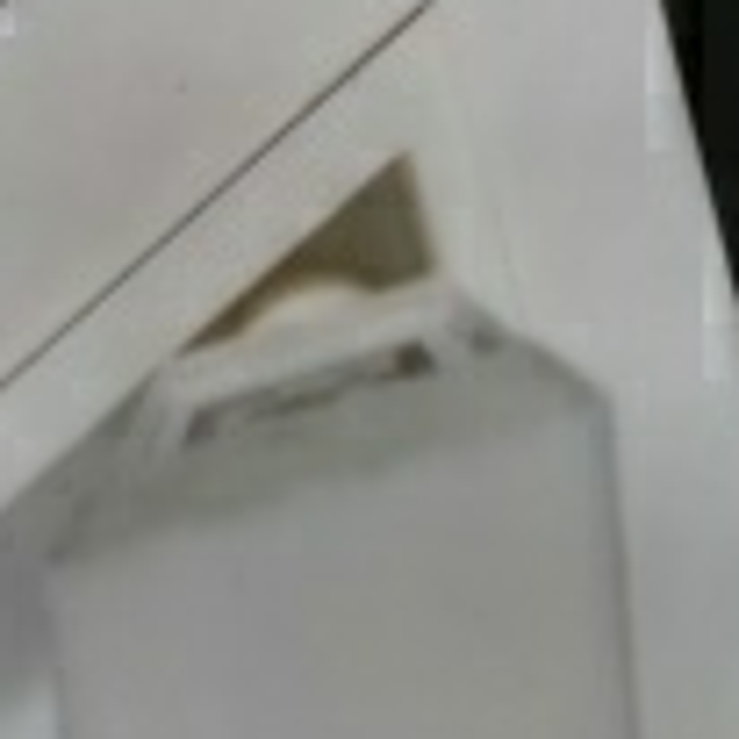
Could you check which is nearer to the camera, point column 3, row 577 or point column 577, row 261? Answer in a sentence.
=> Out of point column 3, row 577 and point column 577, row 261, closest to the camera is point column 577, row 261.
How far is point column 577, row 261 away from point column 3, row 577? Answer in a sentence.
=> distance from point column 577, row 261 to point column 3, row 577 is roughly 8.1 cm
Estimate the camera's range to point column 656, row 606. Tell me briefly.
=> Point column 656, row 606 is at a depth of 12.5 cm.
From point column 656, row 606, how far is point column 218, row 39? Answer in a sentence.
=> Point column 218, row 39 lies at a distance from point column 656, row 606 of about 5.9 cm.
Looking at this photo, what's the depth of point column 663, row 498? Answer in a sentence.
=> Relative to the camera, point column 663, row 498 sits at a depth of 12.5 cm.
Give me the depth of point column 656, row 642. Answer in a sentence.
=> The camera is separated from point column 656, row 642 by 12.6 cm.
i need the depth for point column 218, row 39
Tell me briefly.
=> The depth of point column 218, row 39 is 12.1 cm.
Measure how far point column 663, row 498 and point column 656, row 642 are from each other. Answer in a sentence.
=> A straight line from point column 663, row 498 to point column 656, row 642 would be 0.9 cm long.
